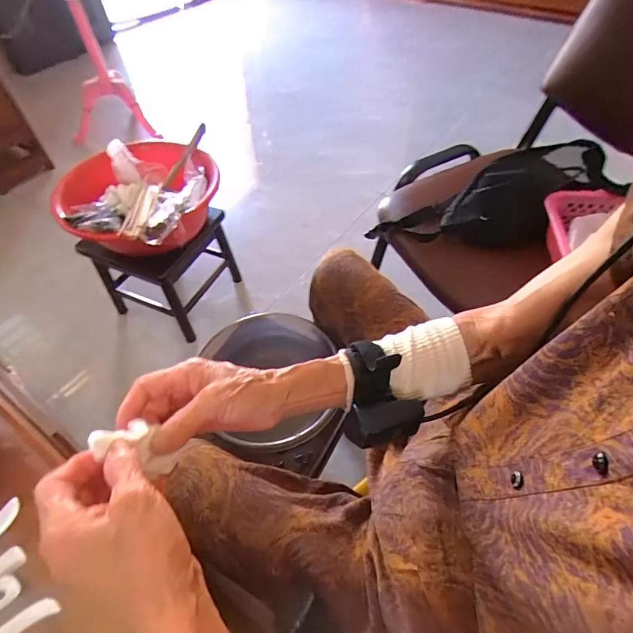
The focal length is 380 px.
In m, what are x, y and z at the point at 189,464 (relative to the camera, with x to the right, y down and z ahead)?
(-0.140, 0.162, 0.418)

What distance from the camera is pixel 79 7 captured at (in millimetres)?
1336

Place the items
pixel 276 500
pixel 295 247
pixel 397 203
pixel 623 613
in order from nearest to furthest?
pixel 623 613, pixel 276 500, pixel 397 203, pixel 295 247

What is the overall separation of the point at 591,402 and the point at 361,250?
110.8 cm

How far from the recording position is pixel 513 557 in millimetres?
238

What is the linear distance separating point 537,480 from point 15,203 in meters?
1.942

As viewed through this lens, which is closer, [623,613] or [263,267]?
[623,613]

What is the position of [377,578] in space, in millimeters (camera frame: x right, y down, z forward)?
(61, 262, 381)

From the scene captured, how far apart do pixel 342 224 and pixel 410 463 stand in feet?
3.367

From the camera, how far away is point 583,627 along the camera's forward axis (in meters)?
0.180

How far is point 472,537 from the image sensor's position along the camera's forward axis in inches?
11.06

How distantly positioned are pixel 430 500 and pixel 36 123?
213.6 cm

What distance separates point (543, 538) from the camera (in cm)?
22.1

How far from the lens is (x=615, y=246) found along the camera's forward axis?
0.837 ft

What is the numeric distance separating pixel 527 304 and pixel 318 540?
1.028ft

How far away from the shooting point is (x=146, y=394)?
0.289 metres

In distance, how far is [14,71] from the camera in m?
1.557

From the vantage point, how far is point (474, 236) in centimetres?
64.5

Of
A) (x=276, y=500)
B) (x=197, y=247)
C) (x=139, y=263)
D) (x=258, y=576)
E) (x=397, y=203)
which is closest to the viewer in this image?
(x=258, y=576)

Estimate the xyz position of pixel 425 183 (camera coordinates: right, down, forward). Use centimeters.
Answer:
(20.8, -25.4, 73.4)

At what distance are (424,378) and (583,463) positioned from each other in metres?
0.151

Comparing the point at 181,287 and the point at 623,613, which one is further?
the point at 181,287
